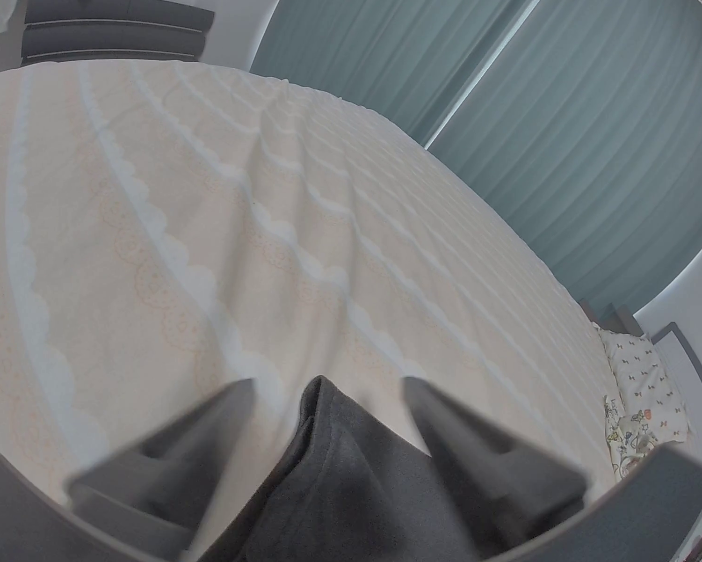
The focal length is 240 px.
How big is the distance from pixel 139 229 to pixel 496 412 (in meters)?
0.29

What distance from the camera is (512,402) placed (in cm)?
20.1

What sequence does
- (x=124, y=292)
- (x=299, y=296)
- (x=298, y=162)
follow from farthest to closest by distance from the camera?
1. (x=298, y=162)
2. (x=299, y=296)
3. (x=124, y=292)

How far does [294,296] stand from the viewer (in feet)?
0.45

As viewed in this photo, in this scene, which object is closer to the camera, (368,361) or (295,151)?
(368,361)

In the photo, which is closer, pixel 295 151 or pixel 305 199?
pixel 305 199

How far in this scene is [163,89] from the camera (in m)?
0.19

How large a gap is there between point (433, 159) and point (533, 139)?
721 millimetres

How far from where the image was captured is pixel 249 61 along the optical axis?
1367 millimetres

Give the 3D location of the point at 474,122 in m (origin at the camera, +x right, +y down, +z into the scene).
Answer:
(0.713, -0.862, 1.116)

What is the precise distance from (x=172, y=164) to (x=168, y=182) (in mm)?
26

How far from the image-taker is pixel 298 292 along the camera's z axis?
0.14m

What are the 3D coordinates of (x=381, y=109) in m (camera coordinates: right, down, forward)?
(0.210, -1.056, 1.297)

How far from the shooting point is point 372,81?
1.22m

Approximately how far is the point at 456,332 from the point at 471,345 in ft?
0.07

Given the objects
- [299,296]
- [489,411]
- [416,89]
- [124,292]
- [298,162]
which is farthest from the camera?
[416,89]

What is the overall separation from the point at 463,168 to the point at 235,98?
4.440 ft

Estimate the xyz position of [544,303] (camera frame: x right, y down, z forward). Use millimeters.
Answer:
(480, 63, 518)

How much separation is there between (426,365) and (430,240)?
0.18 m

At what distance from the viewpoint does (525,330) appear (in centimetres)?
32.7

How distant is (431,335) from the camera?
0.19m

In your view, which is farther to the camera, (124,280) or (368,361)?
(368,361)

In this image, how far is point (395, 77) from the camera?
1162 millimetres
